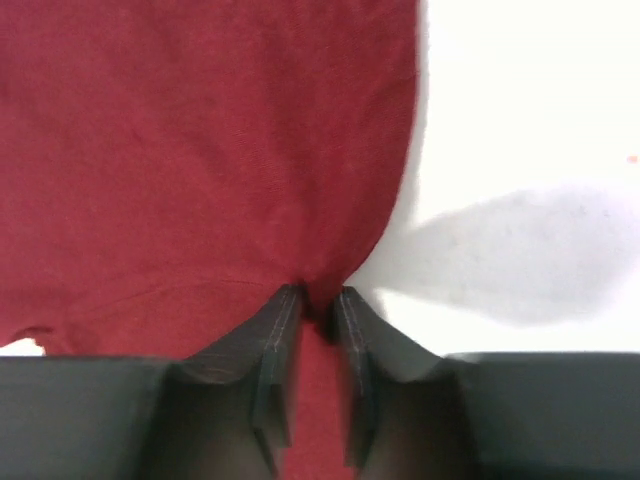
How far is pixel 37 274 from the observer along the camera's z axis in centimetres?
22.3

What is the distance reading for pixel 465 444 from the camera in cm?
2.8

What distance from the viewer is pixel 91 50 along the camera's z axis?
6.50 inches

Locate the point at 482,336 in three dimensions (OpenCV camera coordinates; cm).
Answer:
(6.3, 3.7, 14.9)

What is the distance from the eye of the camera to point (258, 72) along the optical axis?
14.1cm

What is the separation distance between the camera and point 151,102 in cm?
16.3

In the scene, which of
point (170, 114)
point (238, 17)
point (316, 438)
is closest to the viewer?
point (238, 17)

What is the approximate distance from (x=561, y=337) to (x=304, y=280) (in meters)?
0.096

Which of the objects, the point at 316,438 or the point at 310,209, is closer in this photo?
the point at 310,209

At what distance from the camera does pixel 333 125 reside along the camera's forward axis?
13.7cm

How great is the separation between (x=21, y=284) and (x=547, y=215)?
10.77 inches

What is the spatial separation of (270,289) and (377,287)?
0.046m

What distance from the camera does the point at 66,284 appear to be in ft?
0.712

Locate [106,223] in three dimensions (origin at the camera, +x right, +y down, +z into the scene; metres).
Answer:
(-0.103, -0.007, 0.190)

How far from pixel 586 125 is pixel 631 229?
0.036 m

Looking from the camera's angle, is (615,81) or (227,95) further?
(227,95)

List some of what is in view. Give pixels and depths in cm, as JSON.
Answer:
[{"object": "shirt", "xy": [200, 130], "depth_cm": 15.8}]

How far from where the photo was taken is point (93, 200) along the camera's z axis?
0.621 ft
